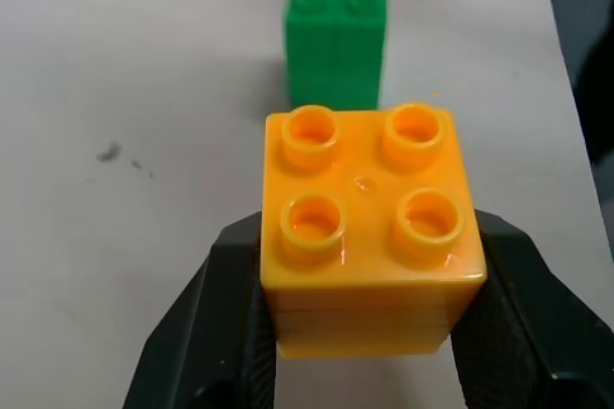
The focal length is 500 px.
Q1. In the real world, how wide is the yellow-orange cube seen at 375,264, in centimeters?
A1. 3.3

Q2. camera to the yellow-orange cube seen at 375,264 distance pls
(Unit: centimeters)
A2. 7.3

